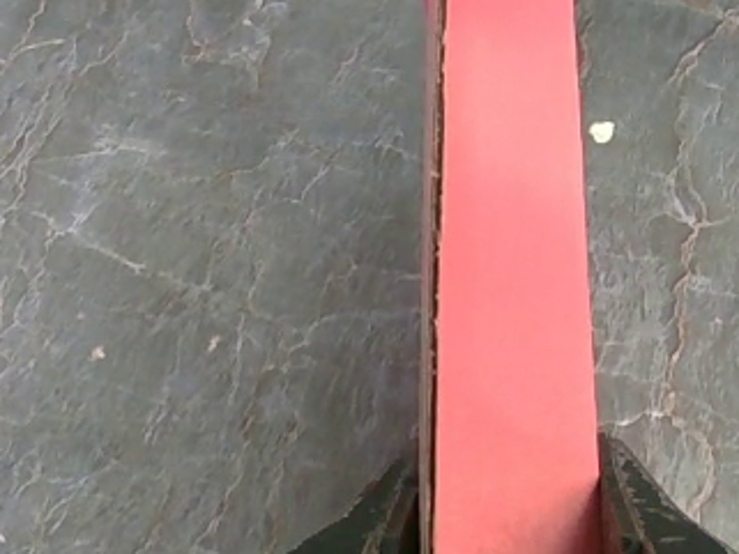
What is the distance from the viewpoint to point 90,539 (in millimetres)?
201

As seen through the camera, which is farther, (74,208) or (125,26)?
(125,26)

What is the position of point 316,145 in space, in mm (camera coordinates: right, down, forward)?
(-13, -33, 241)

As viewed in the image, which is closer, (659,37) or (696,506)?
(696,506)

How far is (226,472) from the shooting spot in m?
0.205

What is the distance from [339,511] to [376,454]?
1.5cm

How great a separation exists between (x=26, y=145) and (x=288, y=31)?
0.074 m

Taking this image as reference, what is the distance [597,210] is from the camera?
0.226 meters

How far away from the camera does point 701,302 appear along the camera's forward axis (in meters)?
0.212

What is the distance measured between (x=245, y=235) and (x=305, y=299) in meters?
0.023

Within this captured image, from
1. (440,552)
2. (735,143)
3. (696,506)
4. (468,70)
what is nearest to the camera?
(440,552)

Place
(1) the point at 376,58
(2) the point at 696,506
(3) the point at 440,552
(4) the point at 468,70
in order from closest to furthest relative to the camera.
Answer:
(3) the point at 440,552
(4) the point at 468,70
(2) the point at 696,506
(1) the point at 376,58

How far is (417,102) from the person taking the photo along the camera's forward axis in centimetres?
24.5

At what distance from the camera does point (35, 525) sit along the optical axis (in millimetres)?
204

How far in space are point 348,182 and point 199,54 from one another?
0.058 m

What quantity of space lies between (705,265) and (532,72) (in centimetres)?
9.5

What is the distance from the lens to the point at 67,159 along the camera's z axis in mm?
246

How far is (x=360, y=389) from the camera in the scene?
0.211 metres

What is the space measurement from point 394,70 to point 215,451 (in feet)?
0.367

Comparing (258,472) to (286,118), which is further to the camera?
(286,118)

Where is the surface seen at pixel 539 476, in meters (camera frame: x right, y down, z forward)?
(0.022, 0.026, 0.116)

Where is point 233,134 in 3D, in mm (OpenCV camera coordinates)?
(-34, -36, 245)

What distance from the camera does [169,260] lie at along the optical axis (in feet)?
0.755
